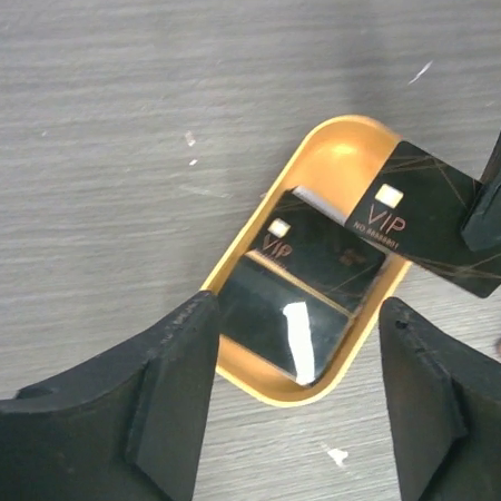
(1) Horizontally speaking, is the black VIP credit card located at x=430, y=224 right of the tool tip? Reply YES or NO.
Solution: YES
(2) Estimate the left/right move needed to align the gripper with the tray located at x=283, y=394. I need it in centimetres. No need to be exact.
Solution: From here, 1 centimetre left.
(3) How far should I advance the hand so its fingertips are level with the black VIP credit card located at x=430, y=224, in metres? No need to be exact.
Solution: Estimated 0.07 metres.
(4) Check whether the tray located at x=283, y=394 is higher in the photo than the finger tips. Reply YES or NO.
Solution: NO.
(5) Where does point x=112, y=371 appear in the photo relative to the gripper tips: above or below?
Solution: Point x=112, y=371 appears below the gripper tips in the photo.
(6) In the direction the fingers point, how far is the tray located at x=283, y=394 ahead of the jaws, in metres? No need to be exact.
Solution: Close to 0.04 metres.
